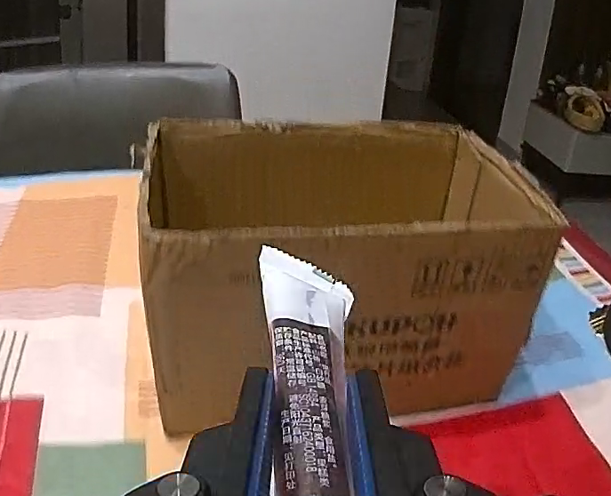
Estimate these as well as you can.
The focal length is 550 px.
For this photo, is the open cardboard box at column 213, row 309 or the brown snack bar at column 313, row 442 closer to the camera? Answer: the brown snack bar
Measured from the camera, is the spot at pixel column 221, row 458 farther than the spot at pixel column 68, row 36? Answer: no
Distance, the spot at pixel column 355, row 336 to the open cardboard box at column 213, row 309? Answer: 79 mm
